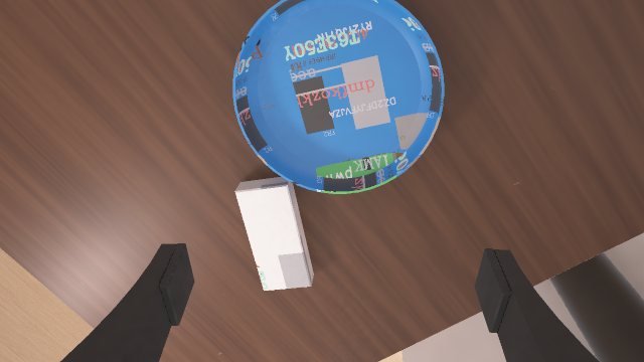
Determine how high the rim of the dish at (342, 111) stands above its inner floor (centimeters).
1.5 cm

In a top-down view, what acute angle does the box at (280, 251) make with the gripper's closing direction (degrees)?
79°

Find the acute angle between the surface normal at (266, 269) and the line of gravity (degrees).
0°

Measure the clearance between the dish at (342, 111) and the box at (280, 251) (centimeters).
0.6 cm

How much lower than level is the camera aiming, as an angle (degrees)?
65°

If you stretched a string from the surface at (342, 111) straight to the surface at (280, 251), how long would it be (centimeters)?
9.6 cm

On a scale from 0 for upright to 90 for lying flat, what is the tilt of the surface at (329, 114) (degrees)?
90°

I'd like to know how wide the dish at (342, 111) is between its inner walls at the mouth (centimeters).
10.6 cm

